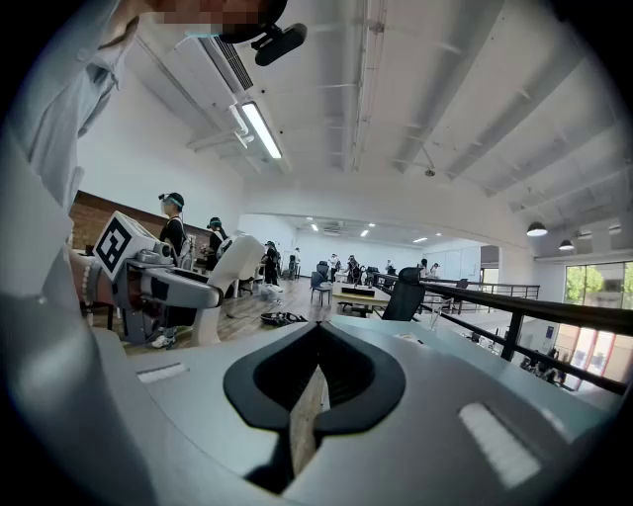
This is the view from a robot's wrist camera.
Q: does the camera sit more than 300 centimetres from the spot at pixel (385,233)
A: yes
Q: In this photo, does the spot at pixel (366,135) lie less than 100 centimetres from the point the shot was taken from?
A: no
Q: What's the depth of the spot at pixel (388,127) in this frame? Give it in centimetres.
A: 208.4
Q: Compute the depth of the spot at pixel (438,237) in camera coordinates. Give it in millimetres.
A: 4382
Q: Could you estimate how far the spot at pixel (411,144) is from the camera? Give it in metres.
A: 2.318
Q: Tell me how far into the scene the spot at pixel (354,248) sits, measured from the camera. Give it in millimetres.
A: 5088
